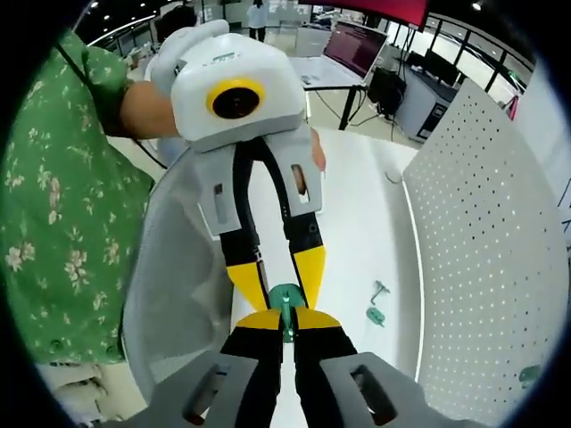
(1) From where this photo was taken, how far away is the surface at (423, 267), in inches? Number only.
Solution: 14.0
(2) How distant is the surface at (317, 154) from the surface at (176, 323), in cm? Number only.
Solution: 30.4
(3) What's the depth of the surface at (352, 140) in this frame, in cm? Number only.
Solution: 53.4
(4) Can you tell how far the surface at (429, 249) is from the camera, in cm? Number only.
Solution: 34.3
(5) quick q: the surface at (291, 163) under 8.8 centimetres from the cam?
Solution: No
